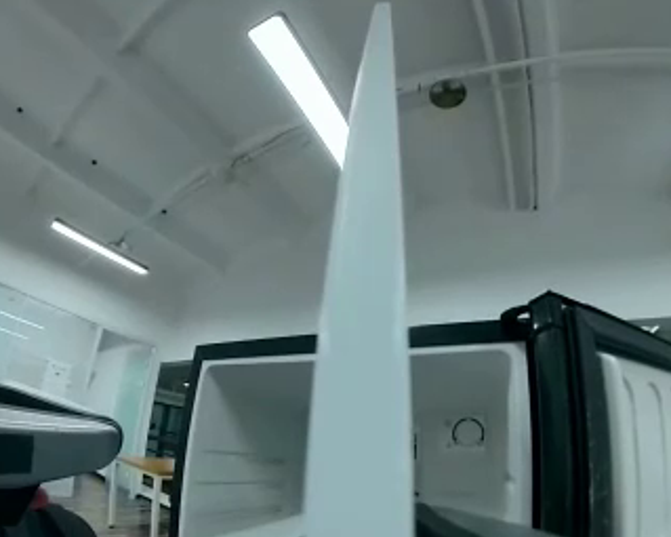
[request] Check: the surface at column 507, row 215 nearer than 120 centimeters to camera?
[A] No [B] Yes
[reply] [A] No
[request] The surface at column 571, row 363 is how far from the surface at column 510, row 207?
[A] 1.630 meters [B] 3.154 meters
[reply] [B] 3.154 meters
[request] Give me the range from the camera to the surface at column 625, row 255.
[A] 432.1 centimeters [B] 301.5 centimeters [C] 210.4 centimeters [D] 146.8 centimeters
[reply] [C] 210.4 centimeters
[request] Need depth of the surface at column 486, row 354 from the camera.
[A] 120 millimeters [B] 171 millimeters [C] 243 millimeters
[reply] [C] 243 millimeters
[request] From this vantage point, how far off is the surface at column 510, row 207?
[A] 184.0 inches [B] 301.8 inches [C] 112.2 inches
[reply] [C] 112.2 inches
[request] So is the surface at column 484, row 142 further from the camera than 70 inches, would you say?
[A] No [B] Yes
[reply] [B] Yes
